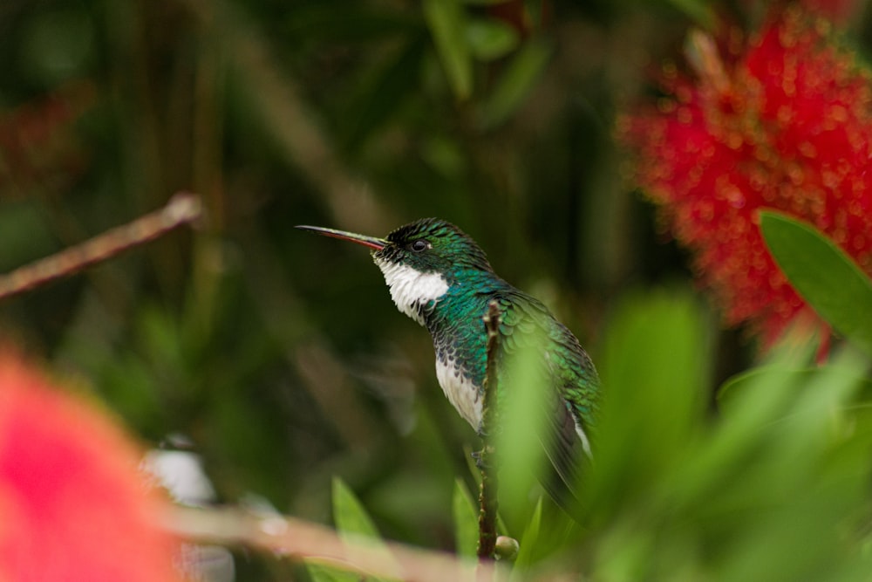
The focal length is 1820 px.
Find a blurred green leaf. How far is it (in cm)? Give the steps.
Location: (649, 390)
Edge pixels: (619, 503), (671, 292)
Size in pixels = √((671 − 619)² + (503 − 292)²) = 217 px
Physical size ≈ 3.9 cm
Distance = focal length × physical size / size in pixels = 1820 × 3.9 / 217 = 32.7 cm
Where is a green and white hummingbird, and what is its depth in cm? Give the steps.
Location: (461, 336)
Edge pixels: (312, 226), (589, 454)
Size in pixels = √((589 − 312)² + (454 − 226)²) = 359 px
Physical size ≈ 9.1 cm
Distance = focal length × physical size / size in pixels = 1820 × 9.1 / 359 = 46.1 cm
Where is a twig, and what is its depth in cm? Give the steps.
Location: (487, 437)
Edge pixels: (485, 578), (493, 301)
Size in pixels = √((493 − 485)² + (578 − 301)²) = 277 px
Physical size ≈ 5.5 cm
Distance = focal length × physical size / size in pixels = 1820 × 5.5 / 277 = 36.1 cm
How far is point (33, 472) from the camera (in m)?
0.330
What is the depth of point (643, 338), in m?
0.322
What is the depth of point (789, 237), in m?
0.424
